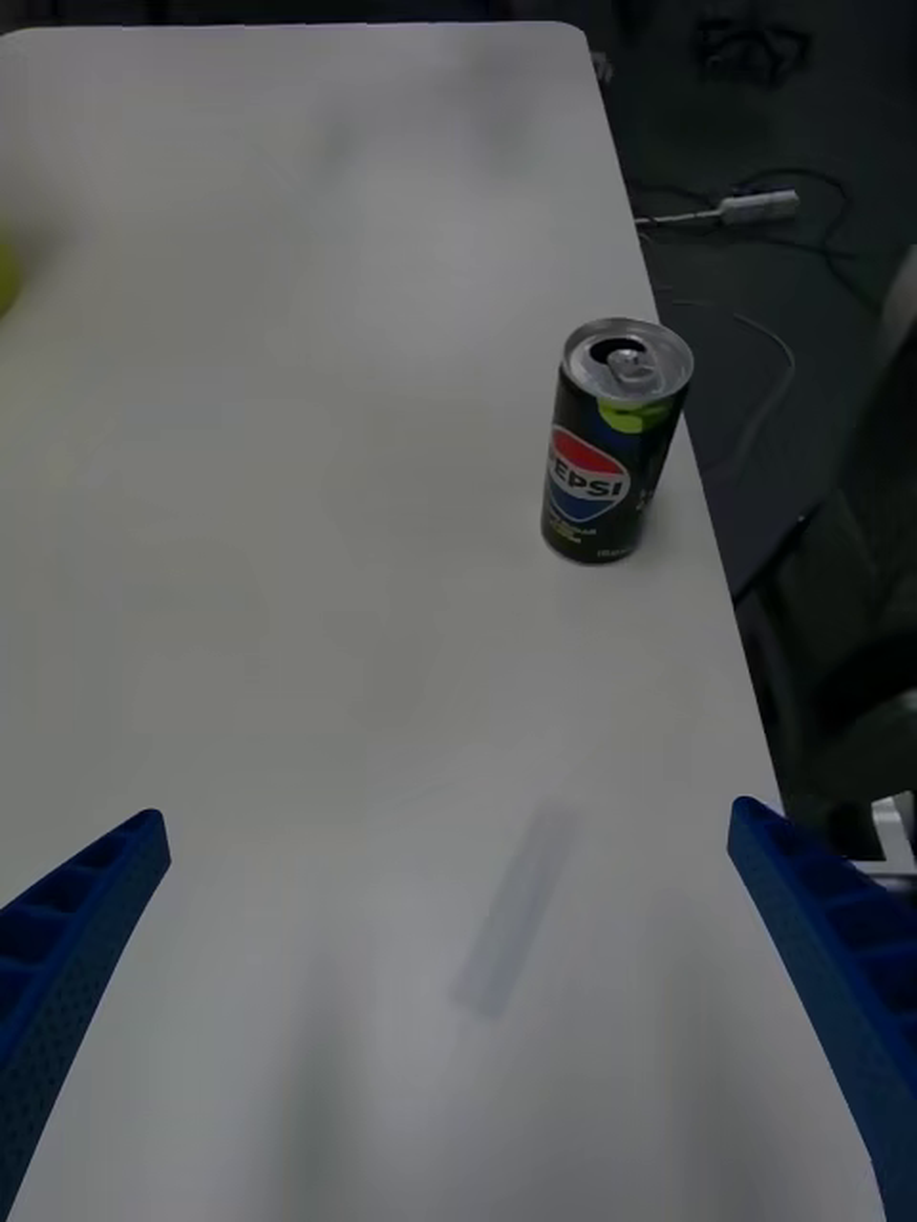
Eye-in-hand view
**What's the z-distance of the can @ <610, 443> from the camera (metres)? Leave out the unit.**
0.301

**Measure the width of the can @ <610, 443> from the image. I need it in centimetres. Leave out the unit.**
4.9

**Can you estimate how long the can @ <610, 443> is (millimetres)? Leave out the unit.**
111

